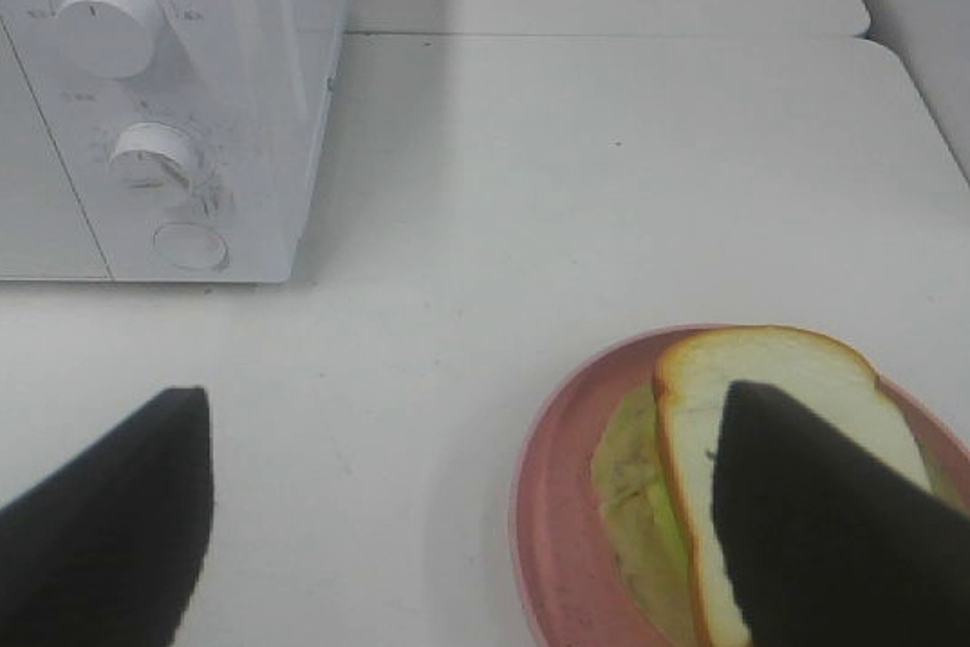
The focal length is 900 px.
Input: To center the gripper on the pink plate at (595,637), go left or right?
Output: Right
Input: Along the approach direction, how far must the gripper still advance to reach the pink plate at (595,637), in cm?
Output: Roughly 17.8 cm
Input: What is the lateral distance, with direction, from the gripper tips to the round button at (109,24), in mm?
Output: Left: 127 mm
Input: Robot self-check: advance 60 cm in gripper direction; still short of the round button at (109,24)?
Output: No
